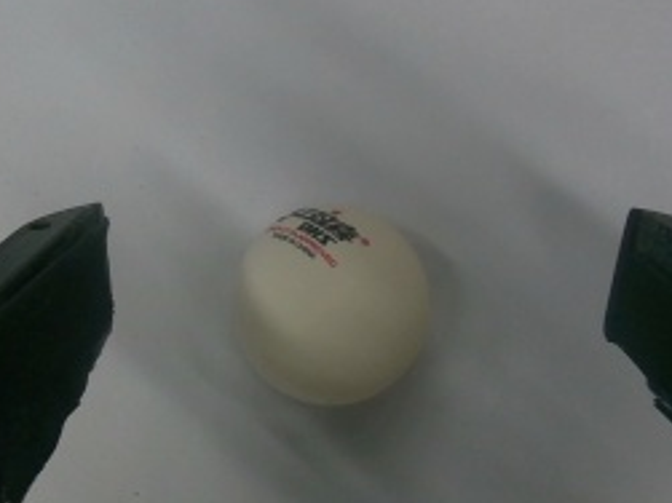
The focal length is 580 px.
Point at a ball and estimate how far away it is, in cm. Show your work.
Pixel: (333, 306)
Endpoints: (336, 207), (336, 405)
Size in the image = 405 − 207 = 198 px
Physical size ≈ 3.8 cm
Depth = focal length × physical size / size in the image = 580 × 3.8 / 198 = 11.1 cm
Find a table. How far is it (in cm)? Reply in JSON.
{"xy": [295, 30], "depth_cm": 16.1}
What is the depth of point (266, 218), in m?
0.148
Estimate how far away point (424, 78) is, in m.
0.158
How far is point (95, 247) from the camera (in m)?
0.083
